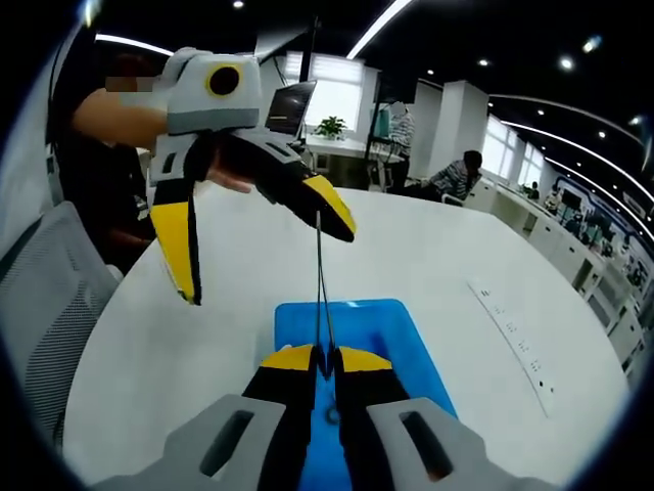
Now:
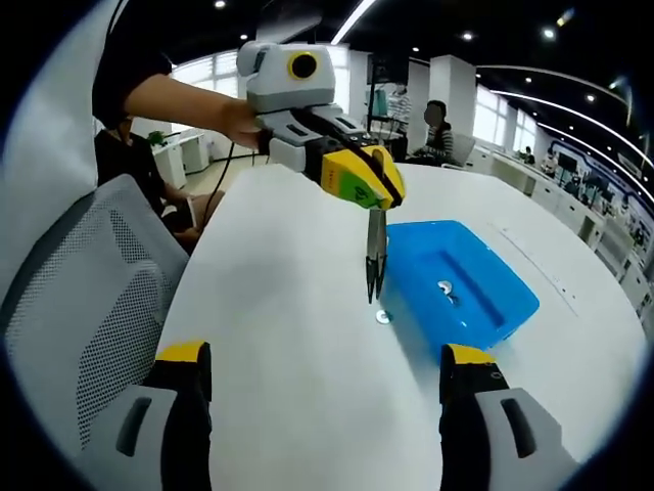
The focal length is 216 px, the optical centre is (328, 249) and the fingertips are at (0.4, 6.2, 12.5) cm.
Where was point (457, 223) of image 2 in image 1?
[398, 303]
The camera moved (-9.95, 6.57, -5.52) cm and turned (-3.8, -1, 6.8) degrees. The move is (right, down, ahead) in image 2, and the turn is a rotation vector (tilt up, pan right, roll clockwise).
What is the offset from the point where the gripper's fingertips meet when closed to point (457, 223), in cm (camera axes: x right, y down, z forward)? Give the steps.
In image 1: (398, 303)
Lens distortion: too large to triangulate
Estimated depth ≈ 25.7 cm
Right of the camera ≈ 17.6 cm
Down from the camera ≈ -3.6 cm
Offset = (right, down, depth) − fingertips = (17.6, -3.6, 25.7) − (0.4, 6.2, 12.5) = (17.2, -9.8, 13.2) cm
Would the fingertips close on that exact spot? no
